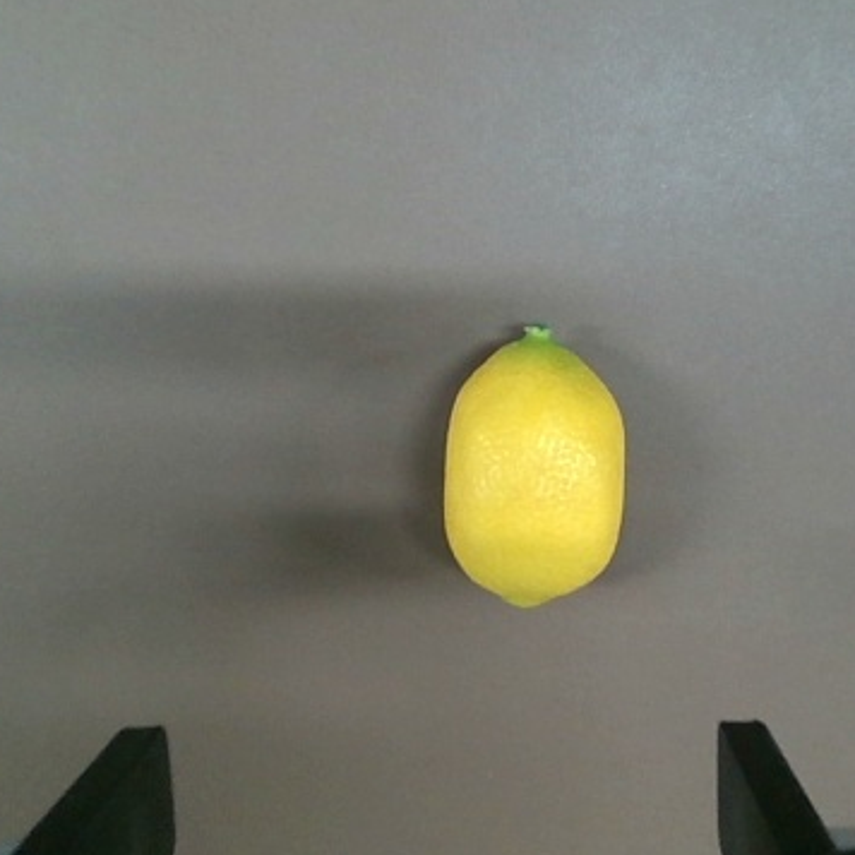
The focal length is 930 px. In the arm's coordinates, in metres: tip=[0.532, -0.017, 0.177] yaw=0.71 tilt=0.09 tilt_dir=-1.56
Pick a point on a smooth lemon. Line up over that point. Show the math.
Smooth lemon: pixel (536, 469)
Where the gripper would land: (491, 512)
Offset right in the picture ~ 0.015 m
Offset up in the picture ~ 0.014 m
Picture right, in the arm's axes = (cos(yaw), sin(yaw)) = (cos(0.71), sin(0.71)) = (0.758, 0.652)
Picture up, in the arm's axes = (-sin(yaw), cos(yaw)) = (-0.652, 0.758)
Move = offset right * picture right + offset up * picture up = 0.015 * (0.758, 0.652) + 0.014 * (-0.652, 0.758) = (0.002, 0.020) m
New position = tip + move = (0.532, -0.017) + (0.002, 0.020) = (0.534, 0.003) m
Distance to move = sqrt(0.002**2 + 0.020**2) = 0.02010 m
Lined up before moving (within 0.02 m)? 0.02010 >= 0.02, so no
